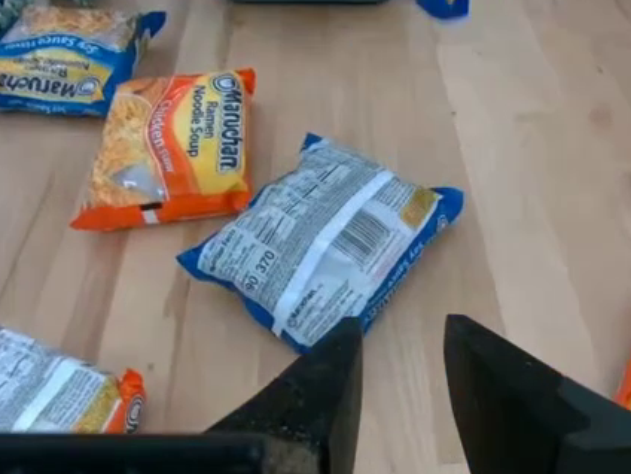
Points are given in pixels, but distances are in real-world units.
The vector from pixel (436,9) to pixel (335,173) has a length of 10.5 inches.
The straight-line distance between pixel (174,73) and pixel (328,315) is 11.4 inches.
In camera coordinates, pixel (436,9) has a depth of 17.8 inches.
